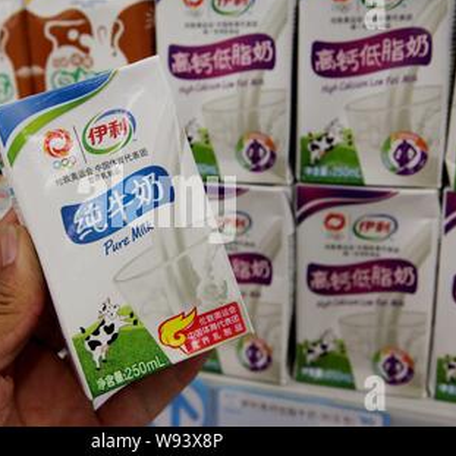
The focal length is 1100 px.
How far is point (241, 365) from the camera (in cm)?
56.7
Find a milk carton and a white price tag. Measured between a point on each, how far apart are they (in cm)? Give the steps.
Milk carton: at (120, 225), depth ~ 43.0 cm
White price tag: at (288, 411), depth ~ 55.5 cm
Difference across the image ~ 12.4 cm
Depth difference = 55.5 - 43.0 = 12.5 cm
Total distance = sqrt(difference across the image**2 + depth difference**2) = sqrt(12.4**2 + 12.5**2) = 17.6 cm
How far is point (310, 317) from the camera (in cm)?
55.2
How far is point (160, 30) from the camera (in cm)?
52.6
